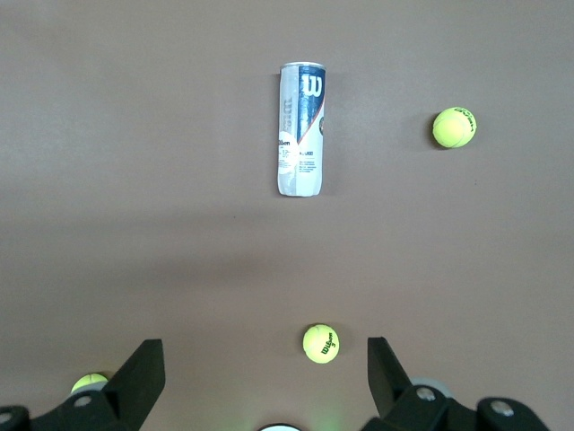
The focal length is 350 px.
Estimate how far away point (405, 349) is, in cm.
68.6
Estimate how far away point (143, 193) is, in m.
0.64
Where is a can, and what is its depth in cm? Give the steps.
Location: (301, 87)
Opposite edges: (299, 196), (303, 62)
Size in the image = √((303 - 299)² + (196 - 62)²) = 134 px
Physical size ≈ 20.7 cm
Depth = focal length × physical size / size in the image = 350 × 20.7 / 134 = 54.1 cm
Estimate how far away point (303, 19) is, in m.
0.59
